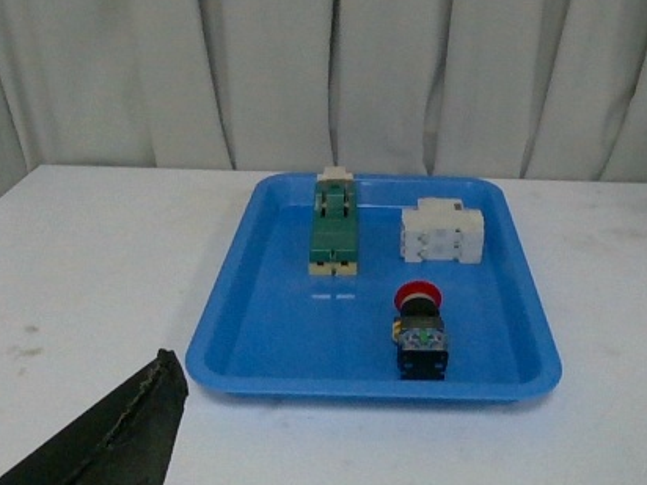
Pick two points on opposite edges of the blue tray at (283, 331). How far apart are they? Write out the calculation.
Actual size ~ 25.9 cm
Edge pixels: (215, 284), (536, 291)
Size in pixels = sqrt((536 - 215)**2 + (291 - 284)**2) = 321 px
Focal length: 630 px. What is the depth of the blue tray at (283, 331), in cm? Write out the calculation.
Distance from the camera = focal length * actual size / size in pixels = 630 * 25.9 / 321 = 50.8 cm
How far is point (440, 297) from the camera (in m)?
0.503
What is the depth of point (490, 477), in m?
0.392
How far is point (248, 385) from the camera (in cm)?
41.9
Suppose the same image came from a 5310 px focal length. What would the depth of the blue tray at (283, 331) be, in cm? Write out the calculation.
Distance from the camera = focal length * actual size / size in pixels = 5310 * 25.9 / 321 = 428.4 cm
